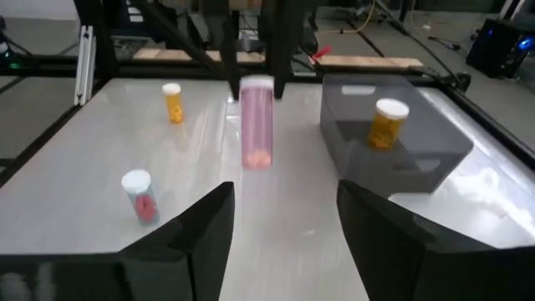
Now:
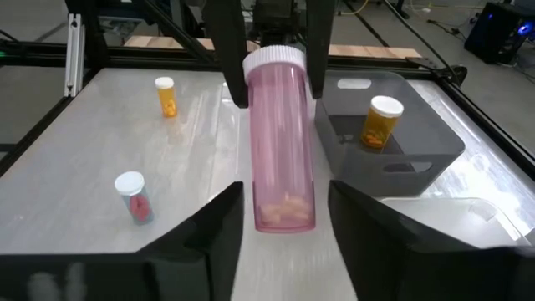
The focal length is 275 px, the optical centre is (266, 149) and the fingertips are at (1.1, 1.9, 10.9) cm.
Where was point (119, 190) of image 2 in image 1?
[125, 187]
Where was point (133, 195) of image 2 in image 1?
[139, 193]
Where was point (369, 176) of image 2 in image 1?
[378, 175]
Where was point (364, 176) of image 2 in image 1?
[372, 174]
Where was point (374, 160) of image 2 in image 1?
[383, 159]
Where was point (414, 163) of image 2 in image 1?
[423, 161]
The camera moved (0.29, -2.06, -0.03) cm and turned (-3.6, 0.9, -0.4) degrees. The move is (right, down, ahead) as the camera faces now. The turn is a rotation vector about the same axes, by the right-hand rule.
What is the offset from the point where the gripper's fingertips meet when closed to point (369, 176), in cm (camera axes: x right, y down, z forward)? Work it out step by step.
Match in image 1: (378, 175)
Lens distortion: small
Without the rotation = (378, 175) rotated by (3.6, -0.9, 0.4) degrees = (372, 158)
Disparity in y = 158 - 176 = -18 px
Pixels from centre = 158 - 149 = 9 px
Depth = (focal length × move down - pixels from centre × move ahead) / disparity = (275 × (-2.06) - 9 × (-0.03)) / (-18) = (-566.5 - (-0.27)) / (-18) = -566.23 / (-18) = 31.5 cm
Right of the camera ≈ 11.9 cm
Down from the camera ≈ 3.2 cm
From the fingertips = (right, down, depth) - fingertips = (11.9, 3.2, 31.5) - (1.1, 1.9, 10.9) = (10.8, 1.3, 20.6) cm
Between the fingers? no
